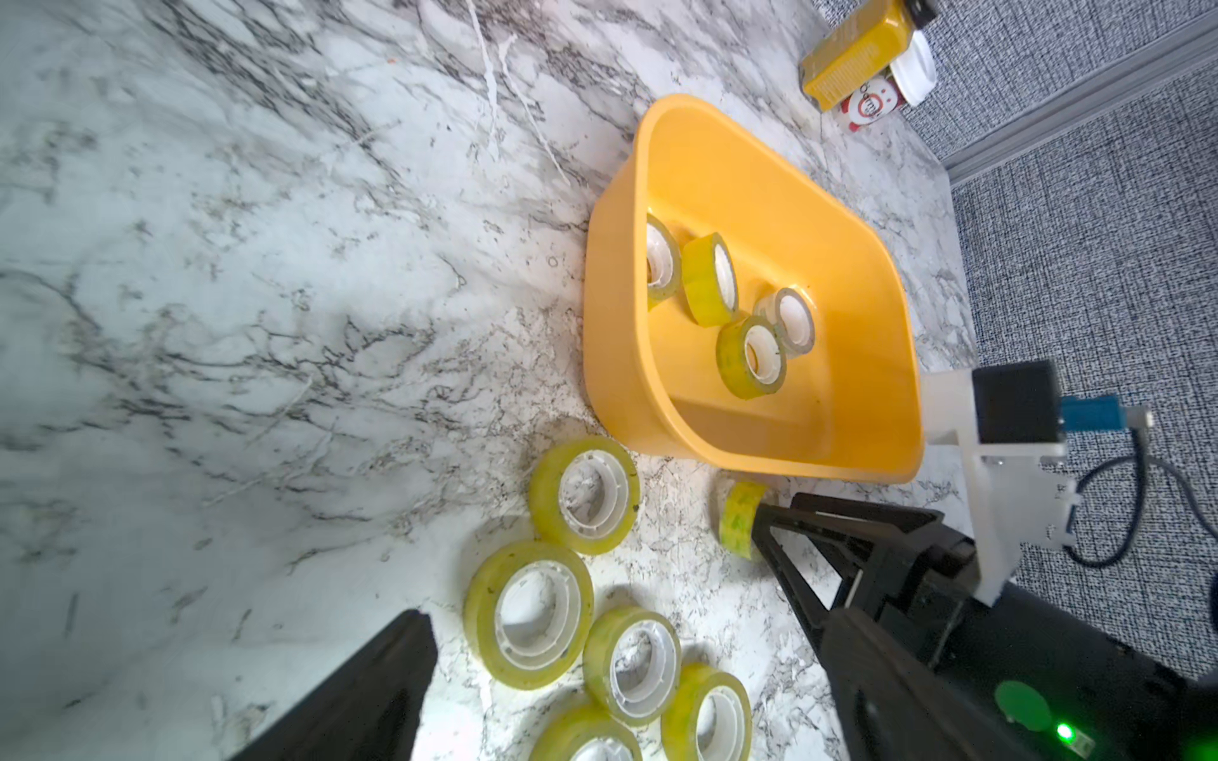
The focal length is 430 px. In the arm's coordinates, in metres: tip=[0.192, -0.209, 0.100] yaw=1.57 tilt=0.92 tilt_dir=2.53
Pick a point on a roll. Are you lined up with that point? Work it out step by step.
Roll: pixel (530, 588)
Spot straight below the gripper: (500, 580)
Error right in the picture ≈ 0.020 m
Error up in the picture ≈ -0.007 m
Picture right, in the arm's axes = (cos(yaw), sin(yaw)) = (cos(1.57), sin(1.57)) = (0.001, 1.000)
Picture up, in the arm's axes = (-sin(yaw), cos(yaw)) = (-1.000, 0.001)
Move = error right · picture right + error up · picture up = 0.020 · (0.001, 1.000) + (-0.007) · (-1.000, 0.001) = (0.007, 0.020) m
Goal = tip + move = (0.192, -0.209) + (0.007, 0.020) = (0.199, -0.189) m
Length of the move = √(0.007² + 0.020²) = 0.021 m
Lined up (within 0.02 m)? 0.021 ≥ 0.02, so no
